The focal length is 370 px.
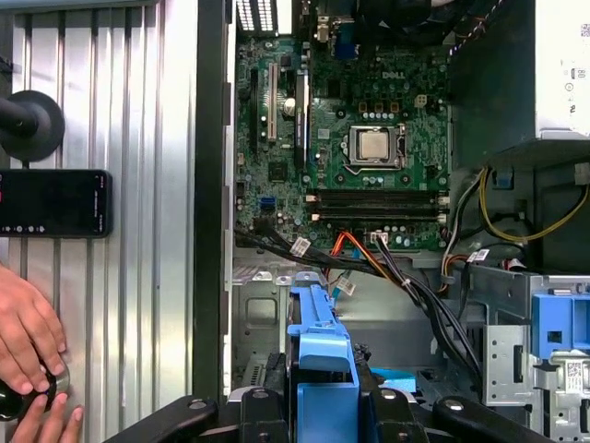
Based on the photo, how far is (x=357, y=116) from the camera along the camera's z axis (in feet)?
1.370

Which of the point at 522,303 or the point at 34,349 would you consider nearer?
the point at 522,303

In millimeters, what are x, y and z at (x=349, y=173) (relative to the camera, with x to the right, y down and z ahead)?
(62, -59, 417)

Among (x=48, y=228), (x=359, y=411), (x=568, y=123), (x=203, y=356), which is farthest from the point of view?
(x=48, y=228)

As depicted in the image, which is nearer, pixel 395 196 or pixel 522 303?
pixel 522 303

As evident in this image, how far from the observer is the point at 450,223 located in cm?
42.1

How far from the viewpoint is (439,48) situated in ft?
1.367

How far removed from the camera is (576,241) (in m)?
0.362

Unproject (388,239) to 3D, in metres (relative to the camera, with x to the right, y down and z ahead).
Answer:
(0.106, 0.016, 0.413)

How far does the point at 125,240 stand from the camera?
1.416ft

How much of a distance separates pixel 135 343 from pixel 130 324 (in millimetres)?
24

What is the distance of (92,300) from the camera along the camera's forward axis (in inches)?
16.87

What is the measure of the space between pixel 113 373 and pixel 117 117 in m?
0.303

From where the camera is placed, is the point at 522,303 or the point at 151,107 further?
the point at 151,107

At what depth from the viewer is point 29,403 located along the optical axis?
1.288 ft

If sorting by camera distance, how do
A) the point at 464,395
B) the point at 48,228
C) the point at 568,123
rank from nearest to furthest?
the point at 568,123, the point at 464,395, the point at 48,228

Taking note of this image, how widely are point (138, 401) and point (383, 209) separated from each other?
14.35 inches

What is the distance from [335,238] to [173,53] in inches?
11.45

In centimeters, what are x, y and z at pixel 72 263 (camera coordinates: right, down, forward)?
(-26.4, 4.5, 42.9)

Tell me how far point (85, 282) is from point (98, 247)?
0.044 m

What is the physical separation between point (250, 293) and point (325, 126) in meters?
0.211

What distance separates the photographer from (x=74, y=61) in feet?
1.419

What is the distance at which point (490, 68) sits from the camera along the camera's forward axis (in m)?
0.344
